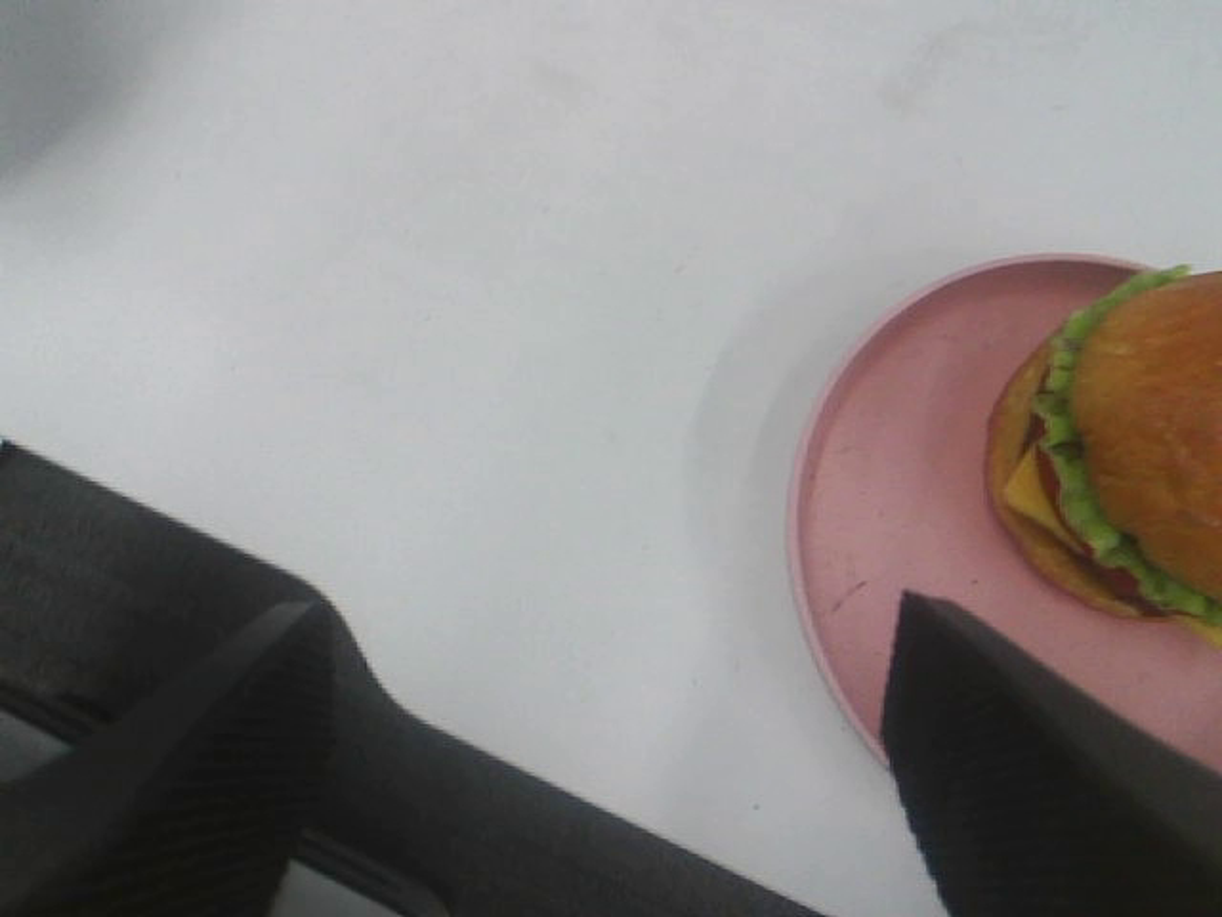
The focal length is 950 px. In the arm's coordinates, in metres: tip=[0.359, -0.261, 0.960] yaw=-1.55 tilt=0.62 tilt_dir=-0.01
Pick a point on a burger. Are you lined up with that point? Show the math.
Burger: pixel (1104, 425)
Spot straight below the gripper: (579, 670)
Offset right in the picture ≈ 0.155 m
Offset up in the picture ≈ 0.072 m
Picture right, in the arm's axes = (cos(yaw), sin(yaw)) = (cos(-1.55), sin(-1.55)) = (0.021, -1.000)
Picture up, in the arm's axes = (-sin(yaw), cos(yaw)) = (1.000, 0.021)
Move = offset right × picture right + offset up × picture up = 0.155 × (0.021, -1.000) + 0.072 × (1.000, 0.021) = (0.075, -0.153) m
Target = tip + move = (0.359, -0.261) + (0.075, -0.153) = (0.434, -0.414) m
Length of the move = √(0.075² + (-0.153)²) = 0.170 m
Lined up (within 0.02 m)? 0.170 ≥ 0.02, so no
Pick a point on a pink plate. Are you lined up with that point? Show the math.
Pink plate: pixel (888, 505)
Spot straight below the gripper: (579, 670)
Offset right in the picture ≈ 0.113 m
Offset up in the picture ≈ 0.060 m
Picture right, in the arm's axes = (cos(yaw), sin(yaw)) = (cos(-1.55), sin(-1.55)) = (0.021, -1.000)
Picture up, in the arm's axes = (-sin(yaw), cos(yaw)) = (1.000, 0.021)
Move = offset right × picture right + offset up × picture up = 0.113 × (0.021, -1.000) + 0.060 × (1.000, 0.021) = (0.062, -0.112) m
Target = tip + move = (0.359, -0.261) + (0.062, -0.112) = (0.421, -0.373) m
Length of the move = √(0.062² + (-0.112)²) = 0.128 m
Lined up (within 0.02 m)? 0.128 ≥ 0.02, so no
